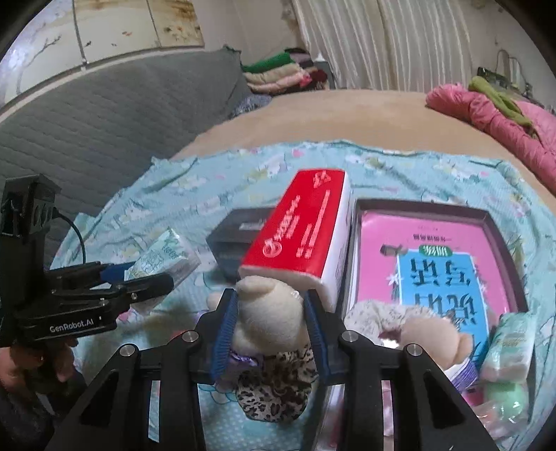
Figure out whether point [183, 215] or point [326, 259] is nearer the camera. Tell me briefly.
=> point [326, 259]
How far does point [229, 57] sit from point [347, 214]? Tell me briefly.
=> ~1826 millimeters
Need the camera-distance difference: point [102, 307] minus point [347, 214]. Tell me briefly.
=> Just about -146 millimeters.
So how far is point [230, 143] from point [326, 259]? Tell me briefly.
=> The distance is about 687 millimeters.
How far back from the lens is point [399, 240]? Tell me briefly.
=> Roughly 250 millimeters.
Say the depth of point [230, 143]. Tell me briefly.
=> Approximately 733 millimeters.
